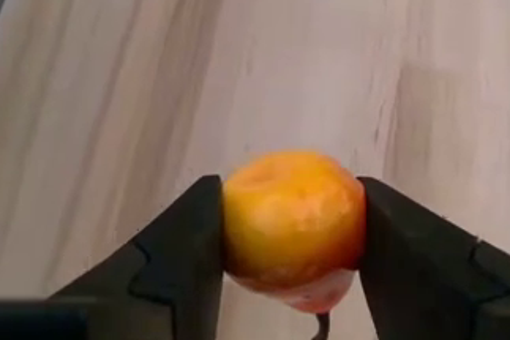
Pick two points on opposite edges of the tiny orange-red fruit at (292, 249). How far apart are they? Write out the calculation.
Physical size ≈ 2.4 cm
Edge pixels: (225, 249), (362, 249)
Size in pixels = 362 − 225 = 137 px
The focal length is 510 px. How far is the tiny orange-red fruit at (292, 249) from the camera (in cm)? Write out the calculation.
Depth = focal length × physical size / size in pixels = 510 × 2.4 / 137 = 8.9 cm
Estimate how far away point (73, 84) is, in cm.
28.7
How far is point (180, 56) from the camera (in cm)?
29.5
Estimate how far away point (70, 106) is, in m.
0.283
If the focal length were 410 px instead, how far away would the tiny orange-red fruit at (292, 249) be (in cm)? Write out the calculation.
Depth = focal length × physical size / size in pixels = 410 × 2.4 / 137 = 7.2 cm
